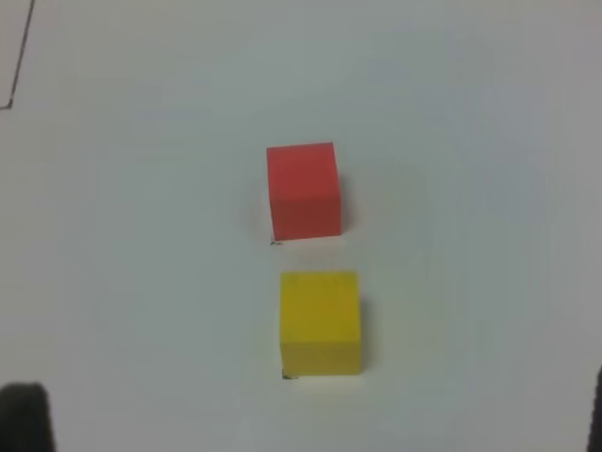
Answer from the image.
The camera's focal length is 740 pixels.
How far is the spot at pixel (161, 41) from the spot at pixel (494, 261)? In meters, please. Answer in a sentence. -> The distance separating the spot at pixel (161, 41) and the spot at pixel (494, 261) is roughly 0.301 meters.
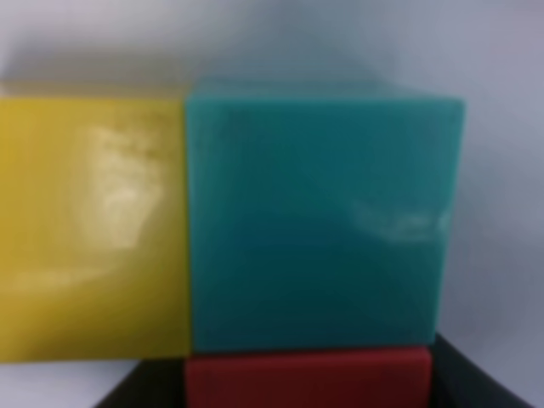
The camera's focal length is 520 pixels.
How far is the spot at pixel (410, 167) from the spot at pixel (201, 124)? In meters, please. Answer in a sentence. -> The distance separating the spot at pixel (410, 167) and the spot at pixel (201, 124) is roughly 0.035 meters.
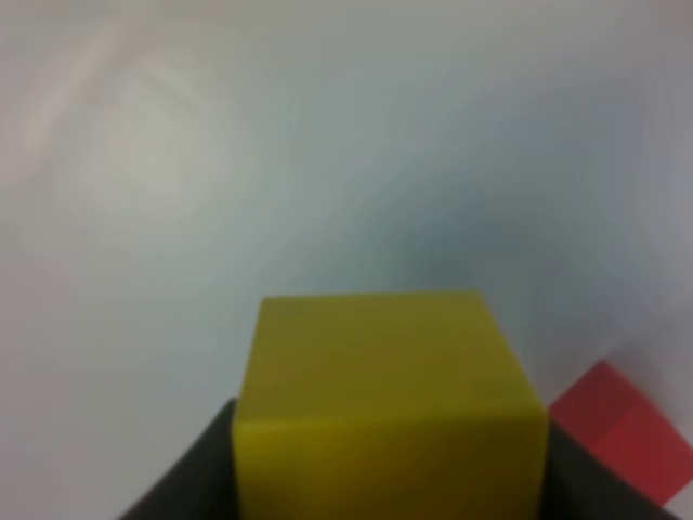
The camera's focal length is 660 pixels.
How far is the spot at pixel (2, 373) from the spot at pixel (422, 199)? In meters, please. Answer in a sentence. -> The distance separating the spot at pixel (2, 373) and the spot at pixel (422, 199) is roughly 0.181 meters.
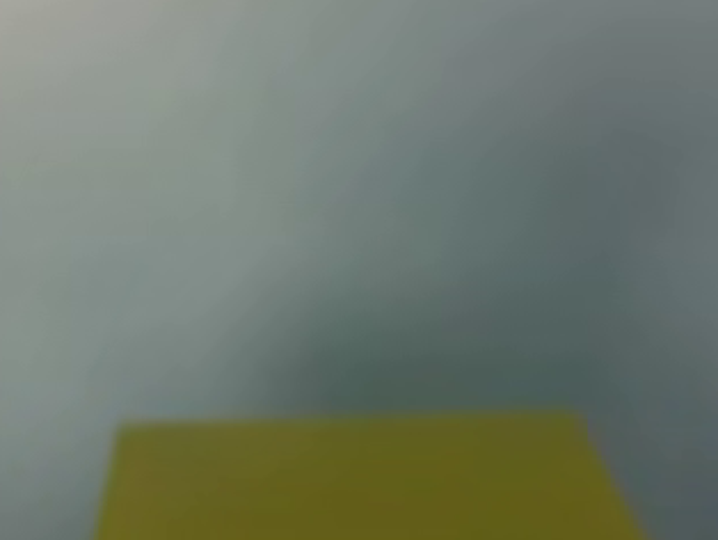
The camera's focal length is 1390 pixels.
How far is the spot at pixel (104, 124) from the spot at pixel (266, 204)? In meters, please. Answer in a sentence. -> The distance separating the spot at pixel (104, 124) and the spot at pixel (266, 204) is roughly 0.023 meters.
